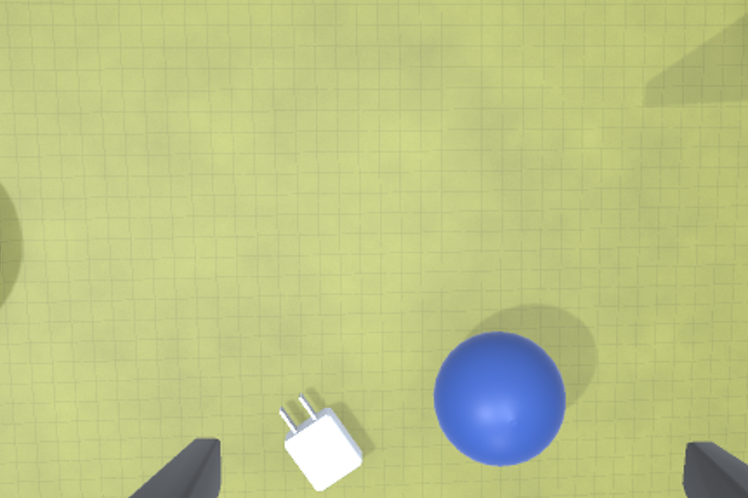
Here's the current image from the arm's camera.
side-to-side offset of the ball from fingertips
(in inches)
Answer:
Estimate: 1.6 in to the right.
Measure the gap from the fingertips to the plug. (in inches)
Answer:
Approximately 11.6 in.
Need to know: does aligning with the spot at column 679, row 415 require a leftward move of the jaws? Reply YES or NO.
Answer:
NO
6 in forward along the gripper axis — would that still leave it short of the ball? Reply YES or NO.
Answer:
YES
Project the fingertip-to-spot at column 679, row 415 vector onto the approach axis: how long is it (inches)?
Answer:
11.1 in or so.
